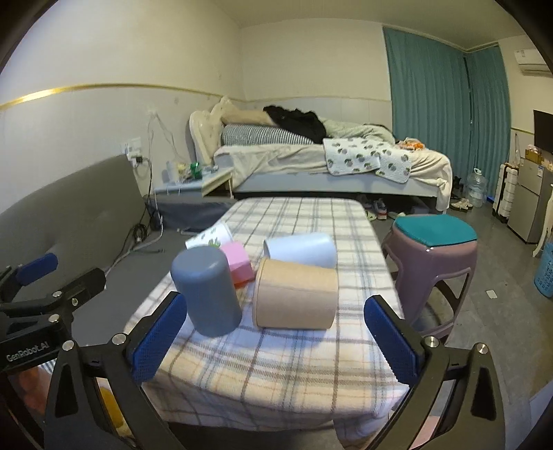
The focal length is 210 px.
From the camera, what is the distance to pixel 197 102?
1560 mm

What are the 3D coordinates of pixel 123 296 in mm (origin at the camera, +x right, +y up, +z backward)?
(-522, -218, -572)

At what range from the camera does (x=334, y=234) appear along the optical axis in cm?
45.7

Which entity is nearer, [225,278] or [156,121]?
[225,278]

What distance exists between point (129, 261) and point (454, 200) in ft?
9.851

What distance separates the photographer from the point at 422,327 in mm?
708

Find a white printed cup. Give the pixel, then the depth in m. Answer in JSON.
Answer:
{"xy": [211, 239], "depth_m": 0.360}

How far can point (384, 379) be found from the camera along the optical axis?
166 mm

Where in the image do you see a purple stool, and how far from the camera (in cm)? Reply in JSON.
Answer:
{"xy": [436, 256], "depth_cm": 44.1}

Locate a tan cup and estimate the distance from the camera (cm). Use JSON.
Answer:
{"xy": [296, 298], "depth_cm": 21.0}

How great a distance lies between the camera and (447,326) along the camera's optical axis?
0.526 meters

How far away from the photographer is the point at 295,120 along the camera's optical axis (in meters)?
1.647

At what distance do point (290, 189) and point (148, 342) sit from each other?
1.572 m

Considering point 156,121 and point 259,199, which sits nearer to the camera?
point 259,199

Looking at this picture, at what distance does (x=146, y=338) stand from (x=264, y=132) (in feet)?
5.994

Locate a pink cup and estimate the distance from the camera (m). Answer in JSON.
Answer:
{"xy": [238, 263], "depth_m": 0.300}

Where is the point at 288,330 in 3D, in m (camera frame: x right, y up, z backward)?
(0.016, -0.121, -0.247)

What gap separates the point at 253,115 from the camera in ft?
5.781

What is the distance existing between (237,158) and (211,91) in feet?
3.044

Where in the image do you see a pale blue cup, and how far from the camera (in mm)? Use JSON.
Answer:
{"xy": [301, 249], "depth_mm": 302}

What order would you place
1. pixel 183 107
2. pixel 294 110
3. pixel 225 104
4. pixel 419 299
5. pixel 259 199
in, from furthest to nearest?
1. pixel 225 104
2. pixel 294 110
3. pixel 183 107
4. pixel 259 199
5. pixel 419 299

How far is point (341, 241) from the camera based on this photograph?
1.404 ft
